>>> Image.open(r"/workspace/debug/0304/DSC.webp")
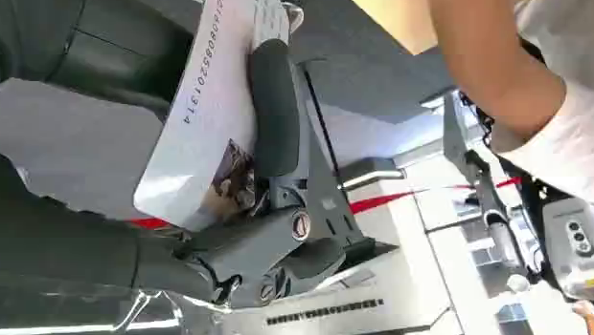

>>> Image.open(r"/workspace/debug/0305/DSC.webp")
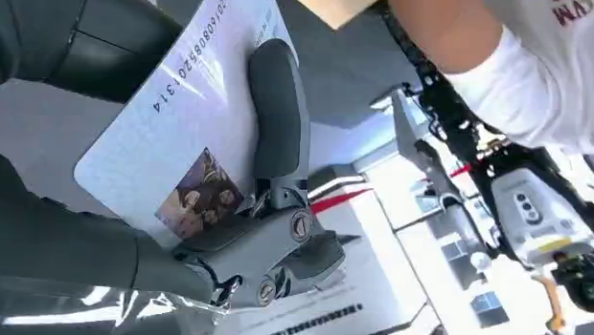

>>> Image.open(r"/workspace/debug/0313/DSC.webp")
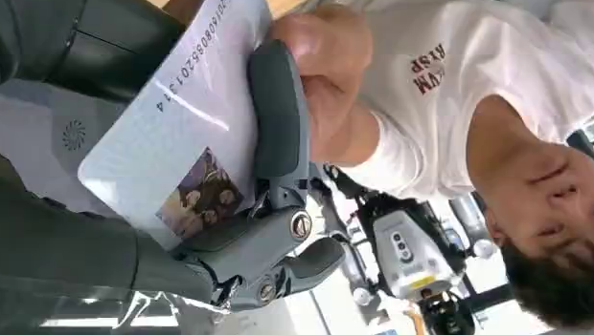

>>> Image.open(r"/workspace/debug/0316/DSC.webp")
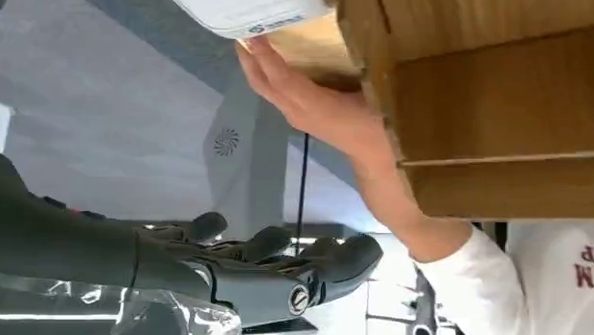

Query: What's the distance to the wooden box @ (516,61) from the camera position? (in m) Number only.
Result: 0.18
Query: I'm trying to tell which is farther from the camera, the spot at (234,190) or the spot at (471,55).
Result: spot at (234,190)
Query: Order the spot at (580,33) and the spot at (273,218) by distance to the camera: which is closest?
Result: spot at (580,33)
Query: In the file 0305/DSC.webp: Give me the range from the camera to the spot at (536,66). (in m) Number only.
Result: 0.62
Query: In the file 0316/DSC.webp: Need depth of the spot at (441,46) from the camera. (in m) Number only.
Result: 0.19
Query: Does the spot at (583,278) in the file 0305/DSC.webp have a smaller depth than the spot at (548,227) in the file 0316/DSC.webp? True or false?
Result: False.
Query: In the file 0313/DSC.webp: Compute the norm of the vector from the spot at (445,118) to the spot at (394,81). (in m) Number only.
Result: 0.11
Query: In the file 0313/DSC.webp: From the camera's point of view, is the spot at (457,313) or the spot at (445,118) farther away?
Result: spot at (457,313)
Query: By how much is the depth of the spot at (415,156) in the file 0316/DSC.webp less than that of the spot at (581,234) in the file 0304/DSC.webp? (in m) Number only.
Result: 1.54
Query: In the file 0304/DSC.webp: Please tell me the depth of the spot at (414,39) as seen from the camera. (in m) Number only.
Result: 0.56
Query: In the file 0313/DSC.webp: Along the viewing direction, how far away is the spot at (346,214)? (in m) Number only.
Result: 2.25
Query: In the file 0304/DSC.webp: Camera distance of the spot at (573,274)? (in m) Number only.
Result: 1.74
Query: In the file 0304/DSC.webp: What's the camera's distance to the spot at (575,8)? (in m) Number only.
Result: 0.72
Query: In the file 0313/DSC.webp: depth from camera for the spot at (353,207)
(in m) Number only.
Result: 2.21
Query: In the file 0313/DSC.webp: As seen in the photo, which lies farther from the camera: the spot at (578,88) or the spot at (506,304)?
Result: spot at (506,304)
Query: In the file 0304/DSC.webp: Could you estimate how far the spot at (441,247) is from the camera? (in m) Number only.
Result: 6.08
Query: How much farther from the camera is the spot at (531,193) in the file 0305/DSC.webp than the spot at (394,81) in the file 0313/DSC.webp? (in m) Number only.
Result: 1.07
